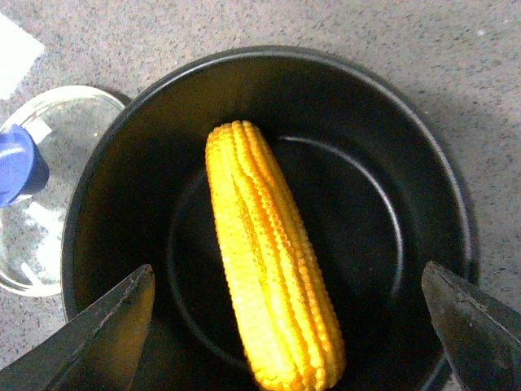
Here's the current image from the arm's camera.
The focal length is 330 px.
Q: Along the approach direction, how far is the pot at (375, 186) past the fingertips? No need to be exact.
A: About 10 cm.
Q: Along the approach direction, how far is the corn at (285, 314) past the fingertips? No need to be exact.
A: About 3 cm.
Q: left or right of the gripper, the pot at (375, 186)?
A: Right.
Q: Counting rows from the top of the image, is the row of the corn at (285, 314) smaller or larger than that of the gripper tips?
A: Larger.
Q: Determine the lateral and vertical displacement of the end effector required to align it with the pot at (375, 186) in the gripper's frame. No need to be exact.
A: Right 6 cm, down 2 cm.
